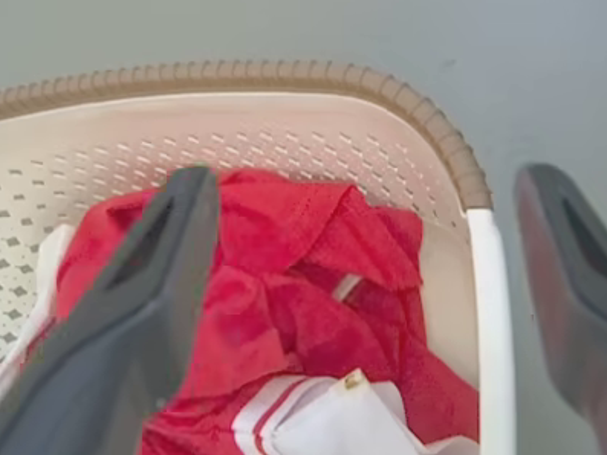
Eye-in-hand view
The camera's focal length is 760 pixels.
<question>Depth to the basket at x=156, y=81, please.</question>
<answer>30.7 cm</answer>
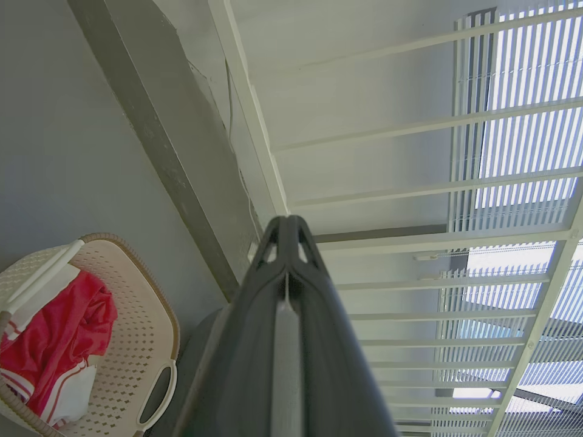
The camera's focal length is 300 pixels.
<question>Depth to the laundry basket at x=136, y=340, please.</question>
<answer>52.0 cm</answer>
